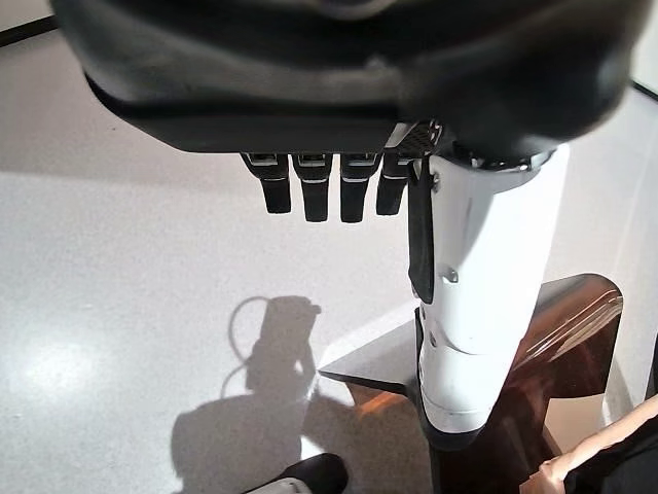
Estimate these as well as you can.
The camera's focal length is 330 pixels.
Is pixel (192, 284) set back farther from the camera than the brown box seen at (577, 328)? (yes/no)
yes
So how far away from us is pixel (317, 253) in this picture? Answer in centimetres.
around 70.9 centimetres
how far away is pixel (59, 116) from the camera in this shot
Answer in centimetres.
around 77.0 centimetres
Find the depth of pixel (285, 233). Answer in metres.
around 0.720 metres
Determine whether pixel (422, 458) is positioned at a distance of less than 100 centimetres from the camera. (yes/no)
yes
